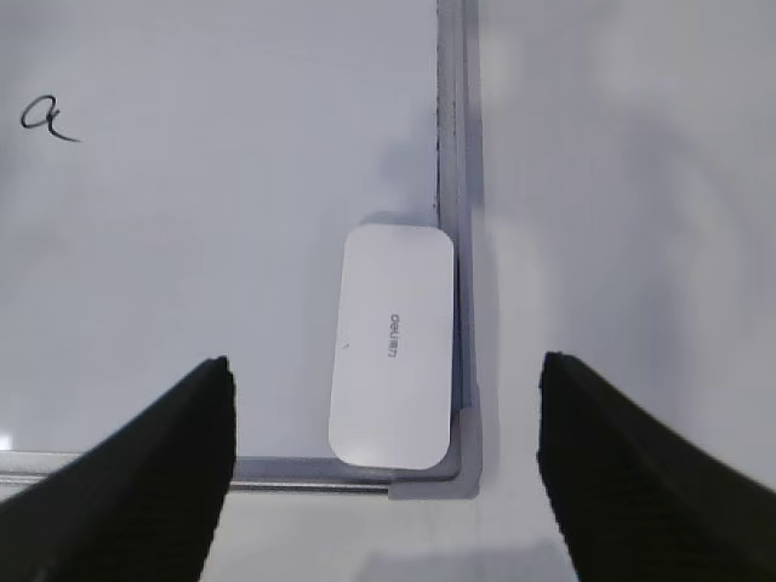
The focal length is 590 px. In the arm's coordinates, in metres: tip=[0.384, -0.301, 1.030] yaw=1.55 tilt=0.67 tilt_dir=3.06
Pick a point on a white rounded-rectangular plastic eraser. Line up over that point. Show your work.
White rounded-rectangular plastic eraser: at (391, 346)
Spot straight below the gripper: (360, 408)
Error right in the picture ≈ 0.016 m
Error up in the picture ≈ 0.031 m
Picture right, in the arm's axes = (cos(yaw), sin(yaw)) = (cos(1.55), sin(1.55)) = (0.021, 1.000)
Picture up, in the arm's axes = (-sin(yaw), cos(yaw)) = (-1.000, 0.021)
Move = error right × picture right + error up × picture up = 0.016 × (0.021, 1.000) + 0.031 × (-1.000, 0.021) = (-0.031, 0.017) m
Target = tip + move = (0.384, -0.301) + (-0.031, 0.017) = (0.353, -0.284) m
Length of the move = √((-0.031)² + 0.017²) = 0.035 m
Lined up before moving (within 0.02 m)? 0.035 ≥ 0.02, so no
